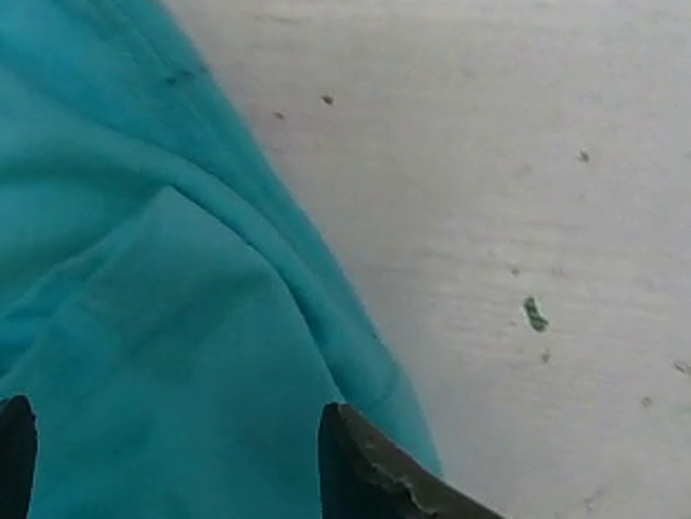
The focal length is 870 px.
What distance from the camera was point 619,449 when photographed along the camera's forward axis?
0.669 feet

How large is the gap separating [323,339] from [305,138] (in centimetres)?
4.3

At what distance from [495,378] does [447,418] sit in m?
0.01

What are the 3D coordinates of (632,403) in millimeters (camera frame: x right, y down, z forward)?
(63, 32, 201)

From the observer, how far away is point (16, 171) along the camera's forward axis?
0.575 ft

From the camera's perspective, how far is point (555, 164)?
0.618 ft

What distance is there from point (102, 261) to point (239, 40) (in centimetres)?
5.4

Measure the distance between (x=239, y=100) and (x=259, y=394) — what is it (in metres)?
0.06

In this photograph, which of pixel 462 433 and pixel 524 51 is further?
pixel 462 433

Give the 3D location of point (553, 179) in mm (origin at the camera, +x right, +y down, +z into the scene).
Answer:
(42, -16, 189)

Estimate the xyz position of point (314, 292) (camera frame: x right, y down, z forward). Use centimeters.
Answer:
(-0.7, 0.7, 18.3)

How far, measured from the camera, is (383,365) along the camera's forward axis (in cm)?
19.0

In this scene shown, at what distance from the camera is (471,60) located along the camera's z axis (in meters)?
0.18

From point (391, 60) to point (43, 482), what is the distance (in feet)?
0.39

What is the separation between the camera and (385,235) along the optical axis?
19.2 cm

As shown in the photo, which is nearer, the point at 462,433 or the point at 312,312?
the point at 312,312

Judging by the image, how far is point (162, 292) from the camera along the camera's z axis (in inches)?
7.02

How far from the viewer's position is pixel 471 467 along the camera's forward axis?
0.20m

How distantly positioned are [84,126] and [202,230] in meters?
0.03

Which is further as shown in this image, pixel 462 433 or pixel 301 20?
pixel 462 433

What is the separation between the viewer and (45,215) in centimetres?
17.8
